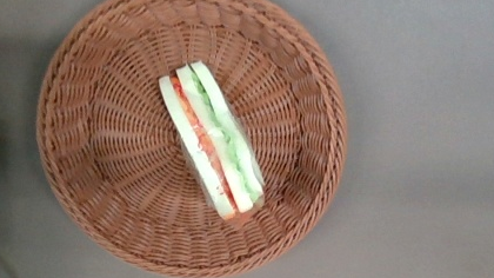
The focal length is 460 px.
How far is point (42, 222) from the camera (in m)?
0.530
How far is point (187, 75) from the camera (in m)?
0.417
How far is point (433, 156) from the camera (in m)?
0.489
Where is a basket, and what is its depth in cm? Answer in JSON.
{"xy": [108, 186], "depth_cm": 49.7}
